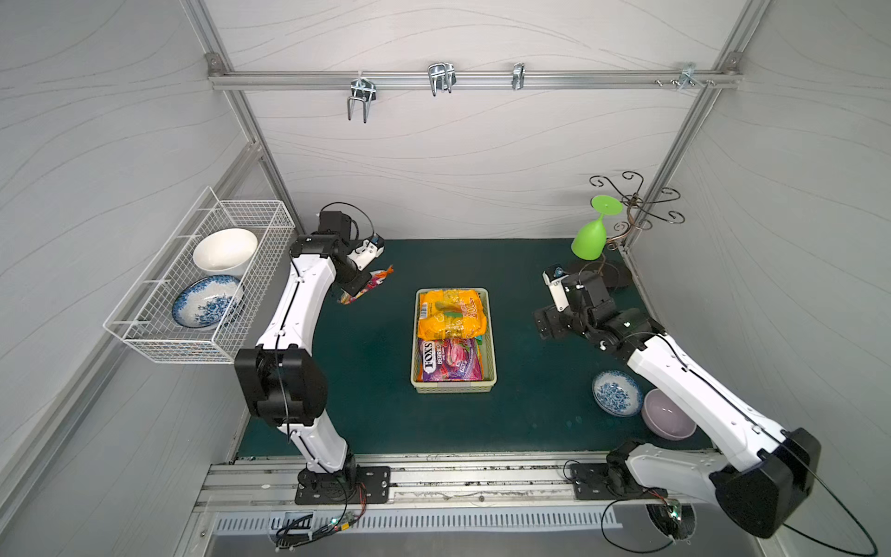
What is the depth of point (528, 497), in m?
0.741
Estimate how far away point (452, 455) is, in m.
0.822
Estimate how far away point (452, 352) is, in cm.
87.9
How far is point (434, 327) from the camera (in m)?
0.882
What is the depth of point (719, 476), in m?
0.477
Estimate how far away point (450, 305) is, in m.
0.952
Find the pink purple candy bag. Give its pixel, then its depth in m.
(440, 359), 0.868 m
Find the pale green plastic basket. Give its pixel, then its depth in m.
(484, 385), 0.854 m
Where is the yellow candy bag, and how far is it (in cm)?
(459, 314), 91.5 cm
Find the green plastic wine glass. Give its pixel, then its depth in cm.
(588, 243), 93.6 cm
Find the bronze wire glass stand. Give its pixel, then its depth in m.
(642, 214), 1.168 m
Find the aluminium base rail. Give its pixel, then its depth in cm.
(472, 482), 76.8 cm
